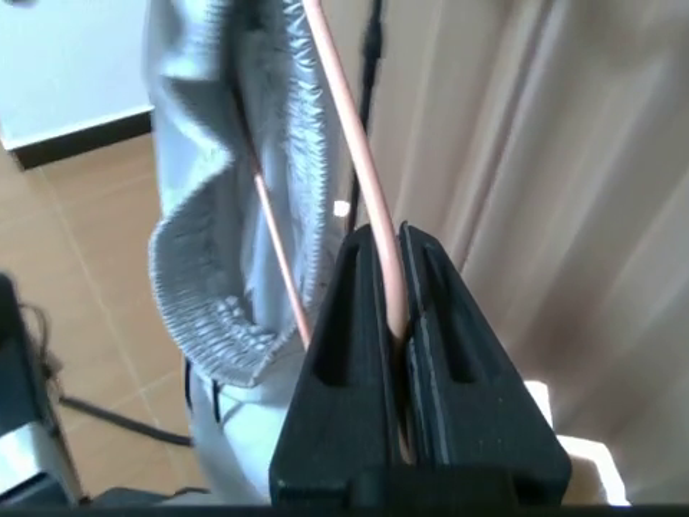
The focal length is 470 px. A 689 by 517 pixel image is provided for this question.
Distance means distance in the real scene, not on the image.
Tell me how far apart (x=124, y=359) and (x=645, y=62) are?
1282mm

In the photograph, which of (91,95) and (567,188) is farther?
(91,95)

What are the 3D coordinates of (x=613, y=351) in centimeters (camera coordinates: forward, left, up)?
(92.9, -54.7, -18.8)

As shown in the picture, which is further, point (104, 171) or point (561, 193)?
point (104, 171)

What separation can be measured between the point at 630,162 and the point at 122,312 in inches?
50.24

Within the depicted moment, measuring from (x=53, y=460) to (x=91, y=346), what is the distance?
96.4 centimetres

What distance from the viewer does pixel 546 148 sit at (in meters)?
0.802

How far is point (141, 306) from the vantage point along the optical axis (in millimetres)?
1343

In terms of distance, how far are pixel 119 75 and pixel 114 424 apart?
130.5cm

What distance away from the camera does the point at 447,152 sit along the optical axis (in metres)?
1.004

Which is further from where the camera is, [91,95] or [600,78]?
[91,95]

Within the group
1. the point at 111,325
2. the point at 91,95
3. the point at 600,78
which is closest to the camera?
the point at 600,78

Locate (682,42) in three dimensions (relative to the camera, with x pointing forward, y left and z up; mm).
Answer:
(575, -428, 274)

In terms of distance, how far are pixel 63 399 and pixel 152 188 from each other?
78.7cm

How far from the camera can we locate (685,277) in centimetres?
73.3

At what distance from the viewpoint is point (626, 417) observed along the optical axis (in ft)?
3.262

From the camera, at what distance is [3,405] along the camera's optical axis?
421mm

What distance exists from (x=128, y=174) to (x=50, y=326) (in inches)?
25.33

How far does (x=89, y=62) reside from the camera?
1.699m

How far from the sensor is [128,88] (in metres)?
1.818

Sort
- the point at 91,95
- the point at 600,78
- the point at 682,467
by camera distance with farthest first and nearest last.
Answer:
1. the point at 91,95
2. the point at 682,467
3. the point at 600,78

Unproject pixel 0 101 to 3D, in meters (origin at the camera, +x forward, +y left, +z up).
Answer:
(1.639, 1.198, 0.549)

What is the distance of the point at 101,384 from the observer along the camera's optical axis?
46.89 inches
